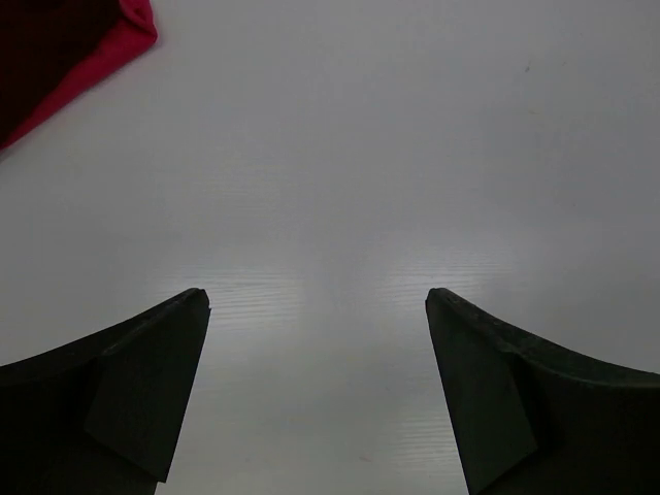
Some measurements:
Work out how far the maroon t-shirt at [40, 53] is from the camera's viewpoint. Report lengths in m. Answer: 0.346
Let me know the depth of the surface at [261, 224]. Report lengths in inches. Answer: 14.8
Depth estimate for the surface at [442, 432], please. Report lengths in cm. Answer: 35.3
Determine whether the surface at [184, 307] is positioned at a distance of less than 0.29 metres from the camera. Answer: Yes
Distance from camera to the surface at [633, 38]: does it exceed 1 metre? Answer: No
